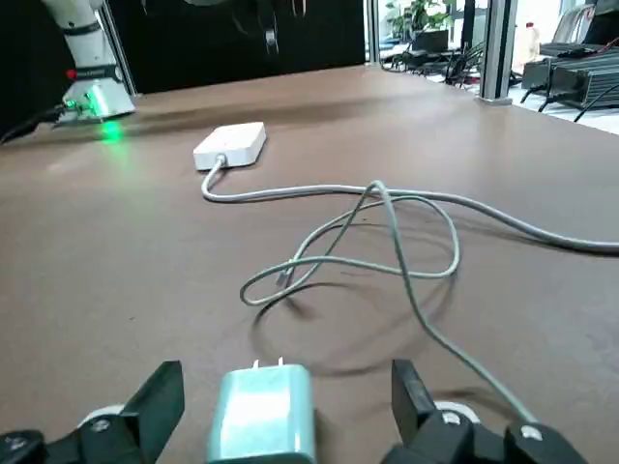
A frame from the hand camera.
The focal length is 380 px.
Is the teal plug left or right of the robot hand? Answer: left
